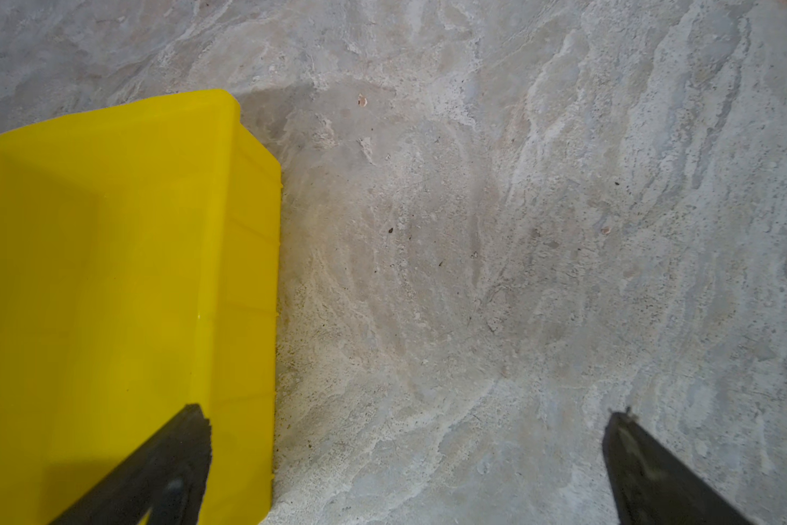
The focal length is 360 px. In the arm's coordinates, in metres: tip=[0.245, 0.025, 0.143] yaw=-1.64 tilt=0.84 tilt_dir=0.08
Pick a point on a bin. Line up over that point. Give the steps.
Bin: at (105, 313)
Where the gripper would land: (455, 390)
Gap right in the image ≈ -0.256 m
Gap up in the image ≈ 0.048 m
Image right, in the arm's axes = (cos(yaw), sin(yaw)) = (cos(-1.64), sin(-1.64)) = (-0.069, -0.998)
Image up, in the arm's axes = (-sin(yaw), cos(yaw)) = (0.998, -0.069)
Move = gap right × image right + gap up × image up = -0.256 × (-0.069, -0.998) + 0.048 × (0.998, -0.069) = (0.066, 0.252) m
Goal = tip + move = (0.245, 0.025) + (0.066, 0.252) = (0.311, 0.277) m
Length of the move = √(0.066² + 0.252²) = 0.260 m
Lined up to begin with (within 0.02 m)? 0.260 ≥ 0.02, so no
